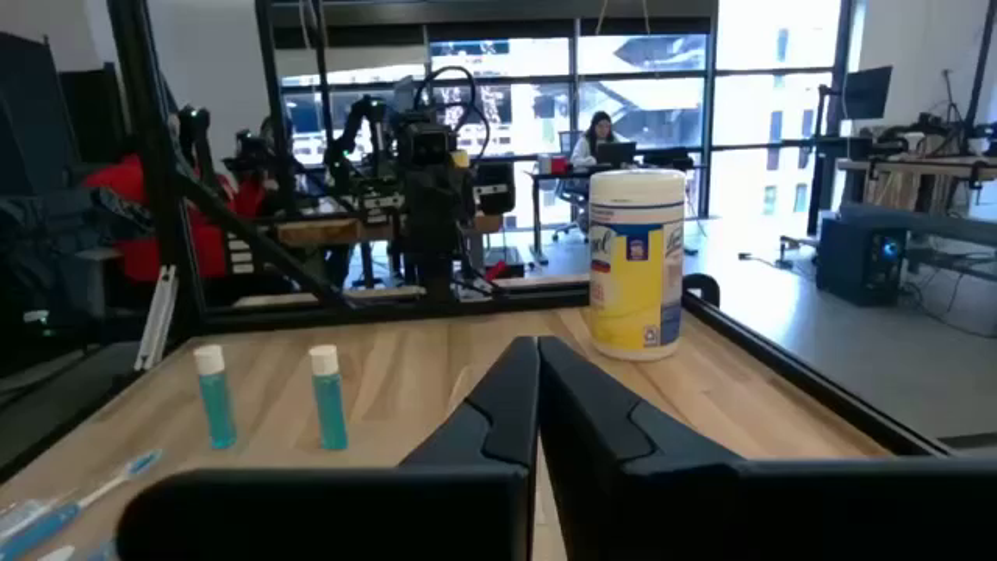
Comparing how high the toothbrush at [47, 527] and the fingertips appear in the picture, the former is lower.
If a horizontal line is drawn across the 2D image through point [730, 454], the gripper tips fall above it.
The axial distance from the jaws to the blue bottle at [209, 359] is 289 mm.
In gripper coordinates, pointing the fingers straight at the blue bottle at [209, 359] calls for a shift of 260 mm left and 167 mm down.
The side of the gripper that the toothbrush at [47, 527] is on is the left.
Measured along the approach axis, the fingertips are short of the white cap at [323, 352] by 281 mm.
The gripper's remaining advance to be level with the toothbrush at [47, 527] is 177 mm.
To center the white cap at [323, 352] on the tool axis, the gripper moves 157 mm left and 156 mm down.
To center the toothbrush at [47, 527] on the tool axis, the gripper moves 331 mm left and 240 mm down.
